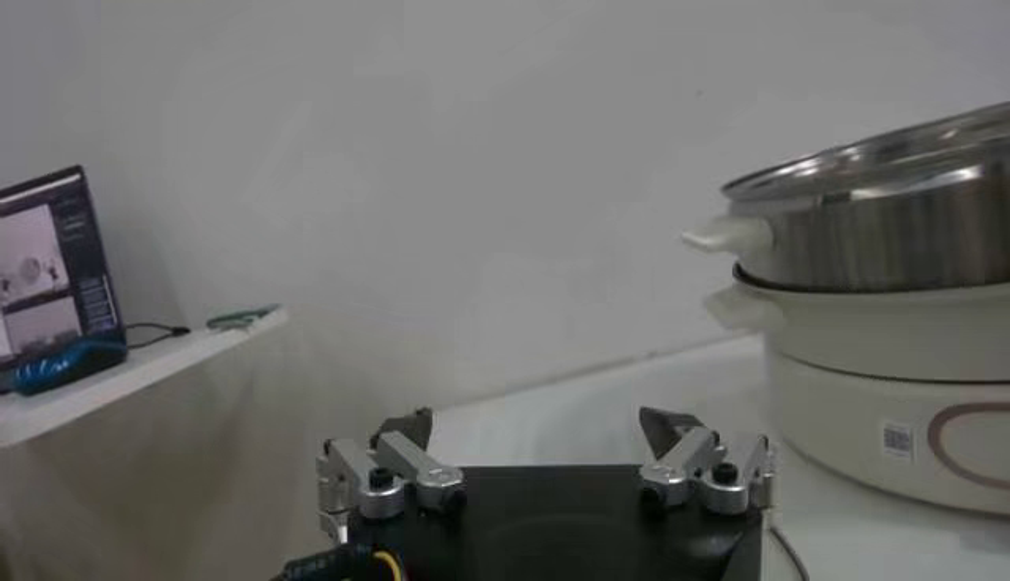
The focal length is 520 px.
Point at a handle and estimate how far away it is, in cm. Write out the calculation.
Location: (737, 234)
Edges: (682, 236), (772, 236)
Apparent size = 772 - 682 = 90 px
Actual size ~ 6.7 cm
Depth = focal length * actual size / apparent size = 520 * 6.7 / 90 = 38.7 cm
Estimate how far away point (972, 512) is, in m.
0.311
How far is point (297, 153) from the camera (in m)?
0.727
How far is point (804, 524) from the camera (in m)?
0.341
